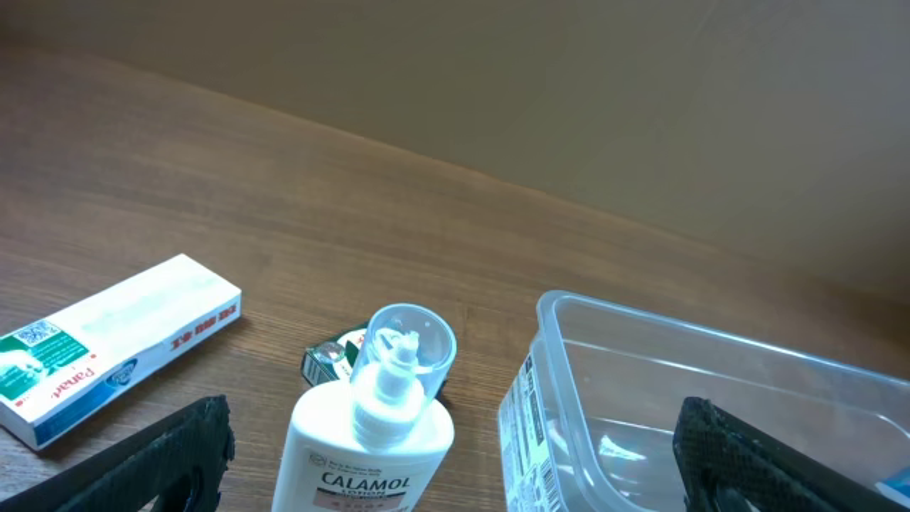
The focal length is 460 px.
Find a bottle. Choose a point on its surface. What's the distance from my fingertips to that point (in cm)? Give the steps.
Where the fingertips would meet: pixel (453, 420), depth ≈ 9.5 cm
Bottle: pixel (371, 431), depth ≈ 15.3 cm
Ahead = object depth - fingertip depth = 15.3 - 9.5 = 5.8 cm
Right of the fingertips ≈ -2.8 cm
Down from the fingertips ≈ 2.4 cm
Straight-line distance = √(ahead² + right² + down²) = √(5.8² + (-2.8)² + 2.4²) = 6.9 cm
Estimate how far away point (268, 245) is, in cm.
37.2
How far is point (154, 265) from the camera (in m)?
0.319
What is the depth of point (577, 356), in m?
0.297
